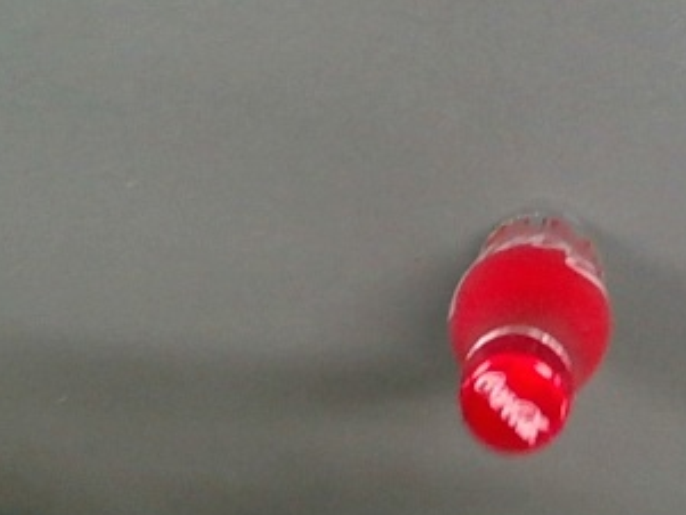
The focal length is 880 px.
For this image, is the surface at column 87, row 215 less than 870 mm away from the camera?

yes

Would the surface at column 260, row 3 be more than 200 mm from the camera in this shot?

yes

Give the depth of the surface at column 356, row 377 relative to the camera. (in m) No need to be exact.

about 0.41 m

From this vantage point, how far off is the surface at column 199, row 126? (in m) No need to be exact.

about 0.41 m

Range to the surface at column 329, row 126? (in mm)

about 392 mm

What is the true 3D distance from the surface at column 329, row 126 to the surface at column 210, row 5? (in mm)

about 70 mm

